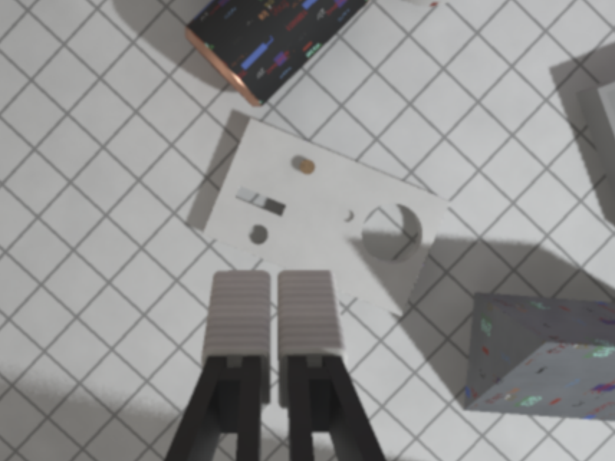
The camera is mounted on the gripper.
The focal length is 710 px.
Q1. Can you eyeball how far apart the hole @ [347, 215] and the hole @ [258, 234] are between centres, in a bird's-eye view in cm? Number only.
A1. 7

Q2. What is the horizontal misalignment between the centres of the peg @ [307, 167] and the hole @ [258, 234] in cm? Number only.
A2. 6

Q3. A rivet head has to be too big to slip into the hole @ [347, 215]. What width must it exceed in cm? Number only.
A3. 1

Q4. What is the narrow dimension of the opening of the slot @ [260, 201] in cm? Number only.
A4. 1

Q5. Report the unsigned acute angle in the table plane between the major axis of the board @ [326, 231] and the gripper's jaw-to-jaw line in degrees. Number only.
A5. 23

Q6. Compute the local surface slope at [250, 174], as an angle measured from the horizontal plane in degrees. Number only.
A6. 0

